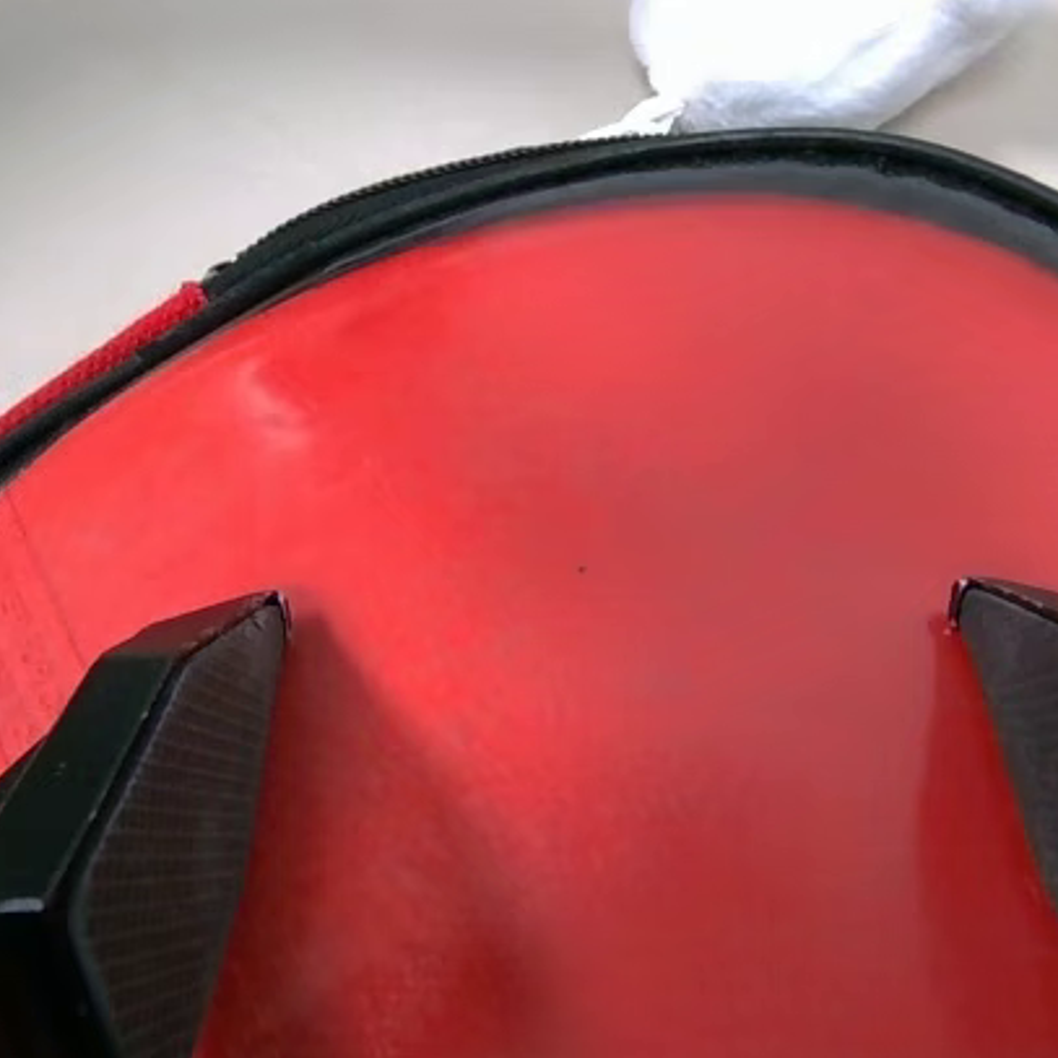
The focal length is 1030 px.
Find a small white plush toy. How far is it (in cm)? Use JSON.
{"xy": [770, 19], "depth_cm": 15.4}
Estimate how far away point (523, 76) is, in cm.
18.5
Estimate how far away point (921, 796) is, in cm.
9.4
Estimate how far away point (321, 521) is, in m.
0.110
